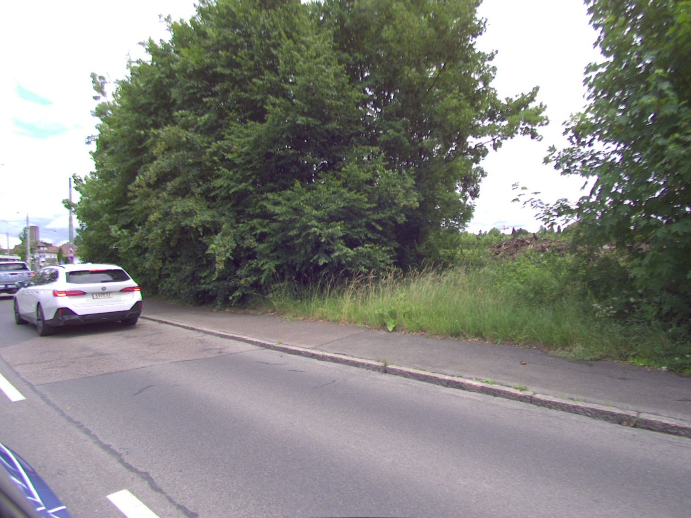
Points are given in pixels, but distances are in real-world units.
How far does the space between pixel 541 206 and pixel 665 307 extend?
89.8 inches

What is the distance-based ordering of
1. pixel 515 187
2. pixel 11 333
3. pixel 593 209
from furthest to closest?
pixel 11 333
pixel 515 187
pixel 593 209

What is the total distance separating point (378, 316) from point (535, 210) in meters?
3.46

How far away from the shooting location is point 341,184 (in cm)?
1060

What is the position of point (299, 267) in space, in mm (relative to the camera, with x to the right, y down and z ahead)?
(-1150, 219, 10807)

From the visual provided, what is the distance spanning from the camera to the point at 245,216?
12.0 meters

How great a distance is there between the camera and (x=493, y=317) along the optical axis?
697 centimetres

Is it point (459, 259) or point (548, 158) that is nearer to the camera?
point (548, 158)

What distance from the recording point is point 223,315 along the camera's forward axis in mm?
11374

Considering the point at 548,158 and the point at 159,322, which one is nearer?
the point at 548,158

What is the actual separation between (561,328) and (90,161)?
22.2m

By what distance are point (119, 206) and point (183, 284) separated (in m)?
6.73

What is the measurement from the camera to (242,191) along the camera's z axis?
38.7 ft

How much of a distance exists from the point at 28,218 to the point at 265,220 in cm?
8749

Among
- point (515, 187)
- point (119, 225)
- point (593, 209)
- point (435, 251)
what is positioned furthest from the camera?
point (119, 225)

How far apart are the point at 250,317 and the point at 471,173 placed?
12.7 metres

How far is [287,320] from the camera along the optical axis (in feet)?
32.9

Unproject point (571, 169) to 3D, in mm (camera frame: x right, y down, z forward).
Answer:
(3876, -1497, 7237)

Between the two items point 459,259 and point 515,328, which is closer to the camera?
point 515,328

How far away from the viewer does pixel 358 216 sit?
1187cm

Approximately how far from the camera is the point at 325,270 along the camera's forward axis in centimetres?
1225

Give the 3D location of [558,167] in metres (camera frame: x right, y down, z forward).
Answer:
(3.64, -1.52, 7.20)

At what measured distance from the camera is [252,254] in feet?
38.8
